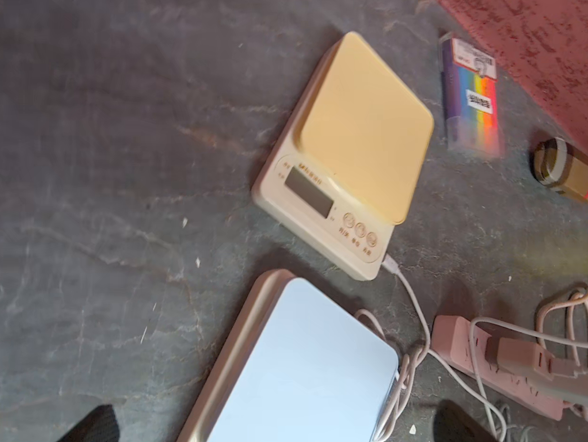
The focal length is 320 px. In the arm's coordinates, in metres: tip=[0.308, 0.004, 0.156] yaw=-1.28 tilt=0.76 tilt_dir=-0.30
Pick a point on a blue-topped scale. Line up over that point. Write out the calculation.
Blue-topped scale: pixel (296, 398)
Spot straight below the gripper: (176, 342)
Offset right in the image ≈ 0.078 m
Offset up in the image ≈ -0.037 m
Image right, in the arm's axes = (cos(yaw), sin(yaw)) = (cos(-1.28), sin(-1.28)) = (0.287, -0.958)
Image up, in the arm's axes = (-sin(yaw), cos(yaw)) = (0.958, 0.287)
Move = offset right × image right + offset up × image up = 0.078 × (0.287, -0.958) + (-0.037) × (0.958, 0.287) = (-0.013, -0.085) m
Target = tip + move = (0.308, 0.004) + (-0.013, -0.085) = (0.295, -0.081) m
Length of the move = √((-0.013)² + (-0.085)²) = 0.086 m
Lined up to begin with (within 0.02 m)? 0.086 ≥ 0.02, so no
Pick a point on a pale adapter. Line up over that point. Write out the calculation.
Pale adapter: pixel (523, 353)
Spot straight below the gripper: (176, 342)
Offset right in the image ≈ 0.318 m
Offset up in the image ≈ -0.025 m
Image right, in the arm's axes = (cos(yaw), sin(yaw)) = (cos(-1.28), sin(-1.28)) = (0.287, -0.958)
Image up, in the arm's axes = (-sin(yaw), cos(yaw)) = (0.958, 0.287)
Move = offset right × image right + offset up × image up = 0.318 × (0.287, -0.958) + (-0.025) × (0.958, 0.287) = (0.067, -0.312) m
Target = tip + move = (0.308, 0.004) + (0.067, -0.312) = (0.375, -0.308) m
Length of the move = √(0.067² + (-0.312)²) = 0.319 m
Lined up to begin with (within 0.02 m)? 0.319 ≥ 0.02, so no
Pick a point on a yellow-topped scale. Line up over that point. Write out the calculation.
Yellow-topped scale: pixel (360, 151)
Spot straight below the gripper: (176, 342)
Offset right in the image ≈ 0.142 m
Offset up in the image ≈ 0.143 m
Image right, in the arm's axes = (cos(yaw), sin(yaw)) = (cos(-1.28), sin(-1.28)) = (0.287, -0.958)
Image up, in the arm's axes = (-sin(yaw), cos(yaw)) = (0.958, 0.287)
Move = offset right × image right + offset up × image up = 0.142 × (0.287, -0.958) + 0.143 × (0.958, 0.287) = (0.178, -0.095) m
Target = tip + move = (0.308, 0.004) + (0.178, -0.095) = (0.486, -0.091) m
Length of the move = √(0.178² + (-0.095)²) = 0.202 m
Lined up to begin with (within 0.02 m)? 0.202 ≥ 0.02, so no
